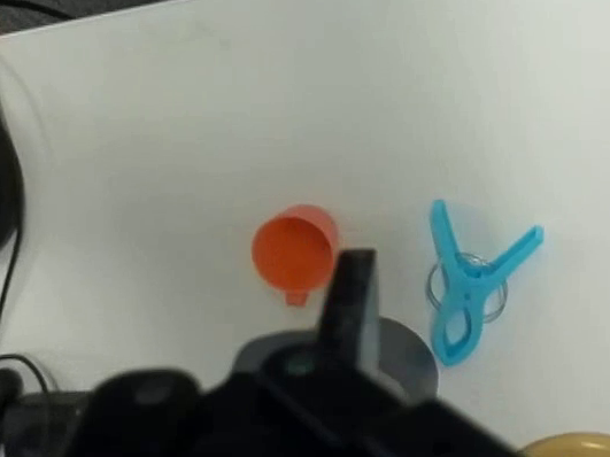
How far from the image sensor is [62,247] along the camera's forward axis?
690 mm

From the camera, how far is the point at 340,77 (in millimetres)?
575

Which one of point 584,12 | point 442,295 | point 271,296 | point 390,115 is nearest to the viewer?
point 584,12

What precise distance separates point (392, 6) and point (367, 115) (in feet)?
0.25

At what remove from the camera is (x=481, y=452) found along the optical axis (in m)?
0.09

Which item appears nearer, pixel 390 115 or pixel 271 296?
pixel 390 115

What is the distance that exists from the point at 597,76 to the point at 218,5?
0.855 feet

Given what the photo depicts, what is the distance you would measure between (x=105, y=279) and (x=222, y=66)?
0.664 feet

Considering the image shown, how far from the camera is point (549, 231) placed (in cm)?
57.5

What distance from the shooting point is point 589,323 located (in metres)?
0.59

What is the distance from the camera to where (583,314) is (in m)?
0.59

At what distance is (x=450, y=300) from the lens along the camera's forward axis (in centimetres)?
59.8

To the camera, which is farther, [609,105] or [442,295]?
[442,295]

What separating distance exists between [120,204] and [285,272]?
14.3cm

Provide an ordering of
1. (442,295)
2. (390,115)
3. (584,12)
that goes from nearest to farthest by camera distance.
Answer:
(584,12)
(390,115)
(442,295)

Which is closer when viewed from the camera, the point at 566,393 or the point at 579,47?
the point at 579,47

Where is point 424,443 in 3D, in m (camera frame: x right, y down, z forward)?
(0.013, 0.023, 0.092)

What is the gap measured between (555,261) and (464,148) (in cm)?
10.5

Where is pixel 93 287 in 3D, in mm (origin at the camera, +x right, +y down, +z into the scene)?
(-161, 45, 696)

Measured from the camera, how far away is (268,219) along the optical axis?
0.63 m

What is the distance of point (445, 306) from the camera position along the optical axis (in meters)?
0.60

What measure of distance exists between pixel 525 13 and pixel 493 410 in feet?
1.00

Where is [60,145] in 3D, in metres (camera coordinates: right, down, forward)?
(-0.178, -0.063, 0.658)
